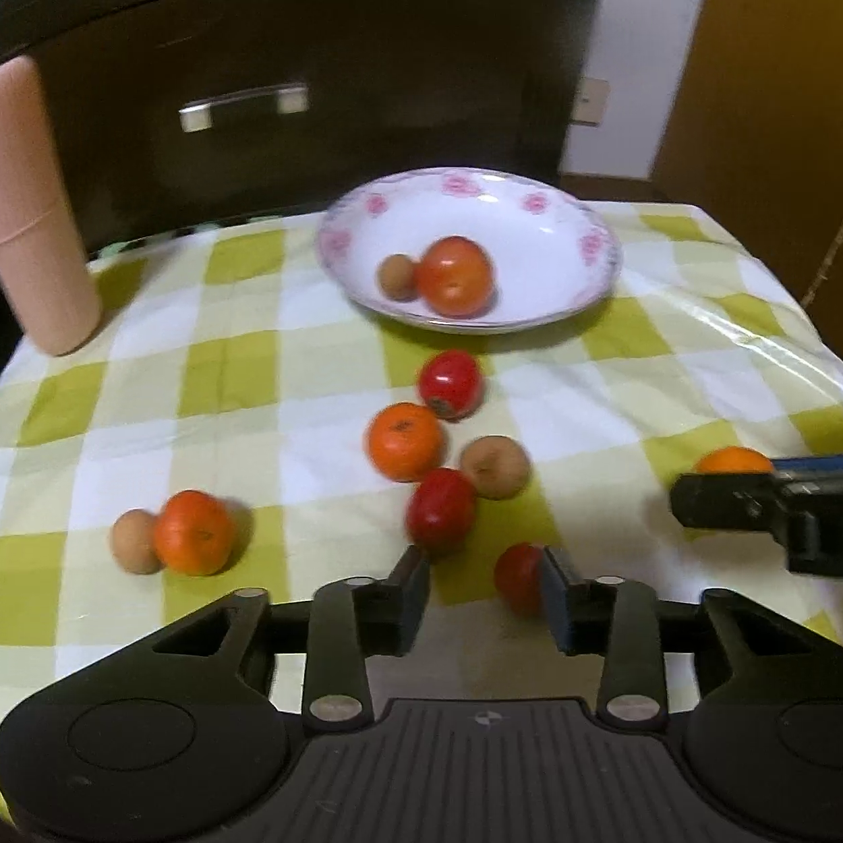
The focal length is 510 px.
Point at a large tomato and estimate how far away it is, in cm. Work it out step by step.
Position in the image: (453, 274)
Edges: (415, 276), (492, 276)
Size in pixels = 492 - 415 = 77 px
Actual size ~ 4.2 cm
Distance from the camera = focal length * actual size / size in pixels = 510 * 4.2 / 77 = 27.8 cm
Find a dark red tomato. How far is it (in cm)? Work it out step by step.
Position in the image: (442, 506)
Edges: (412, 496), (471, 526)
Size in pixels = sqrt((471 - 412)**2 + (526 - 496)**2) = 66 px
Actual size ~ 2.6 cm
Distance from the camera = focal length * actual size / size in pixels = 510 * 2.6 / 66 = 20.1 cm
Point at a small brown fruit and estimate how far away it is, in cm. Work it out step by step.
Position in the image: (494, 463)
Edges: (477, 439), (517, 494)
Size in pixels = sqrt((517 - 477)**2 + (494 - 439)**2) = 68 px
Actual size ~ 2.8 cm
Distance from the camera = focal length * actual size / size in pixels = 510 * 2.8 / 68 = 21.0 cm
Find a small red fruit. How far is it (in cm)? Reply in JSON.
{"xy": [516, 578], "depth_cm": 18.0}
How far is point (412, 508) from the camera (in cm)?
19.0
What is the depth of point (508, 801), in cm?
4.5
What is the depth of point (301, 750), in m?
0.053
